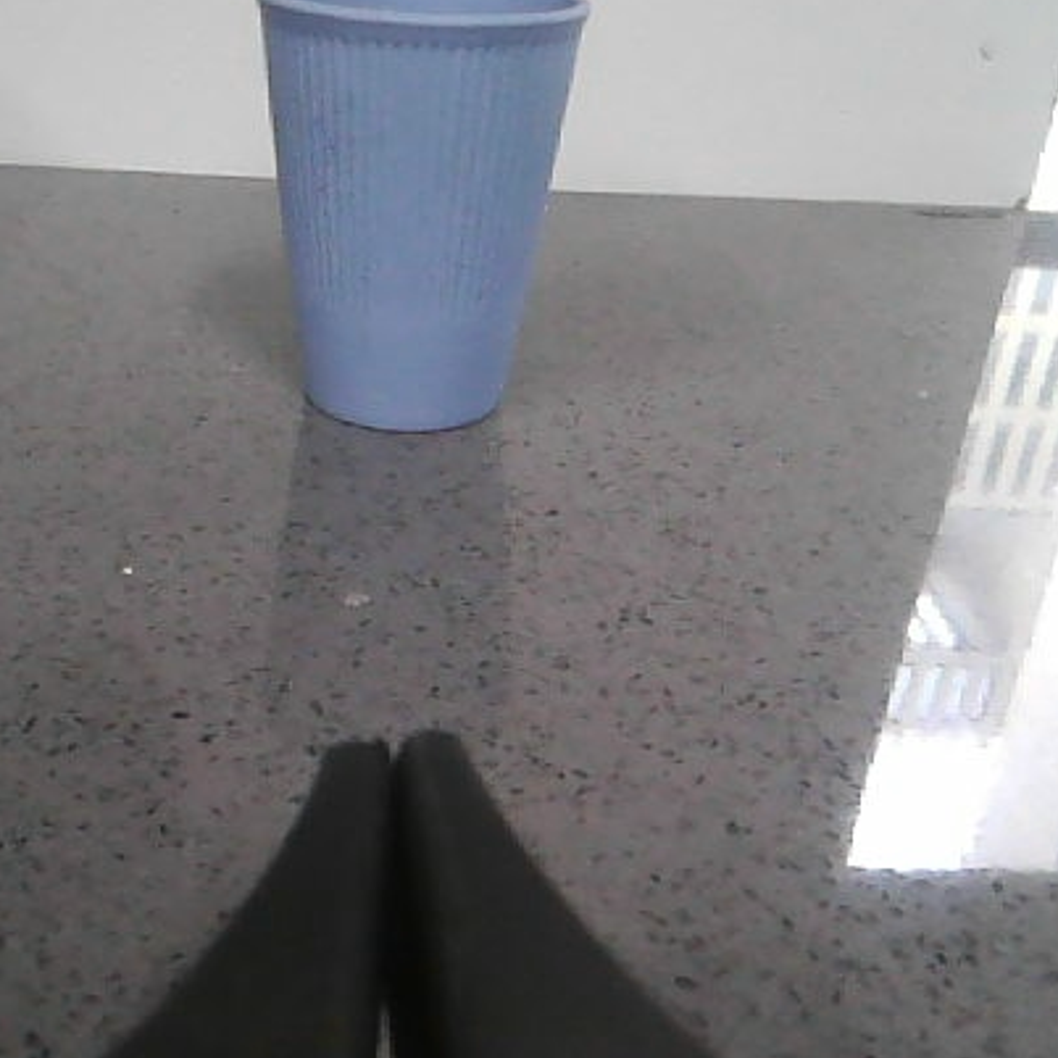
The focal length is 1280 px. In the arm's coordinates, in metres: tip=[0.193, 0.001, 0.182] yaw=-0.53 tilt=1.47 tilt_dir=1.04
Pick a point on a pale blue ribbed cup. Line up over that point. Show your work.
Pale blue ribbed cup: at (422, 196)
Spot straight below the gripper: below the image
Gap right in the image ≈ 0.007 m
Gap up in the image ≈ 0.206 m
Image right, in the arm's axes = (cos(yaw), sin(yaw)) = (cos(-0.53), sin(-0.53)) = (0.863, -0.506)
Image up, in the arm's axes = (-sin(yaw), cos(yaw)) = (0.506, 0.863)
Move = gap right × image right + gap up × image up = 0.007 × (0.863, -0.506) + 0.206 × (0.506, 0.863) = (0.110, 0.174) m
New position = tip + move = (0.193, 0.001) + (0.110, 0.174) = (0.303, 0.175) m
Distance to move = √(0.110² + 0.174²) = 0.206 m
Already lined up (within 0.02 m)? 0.206 ≥ 0.02, so no
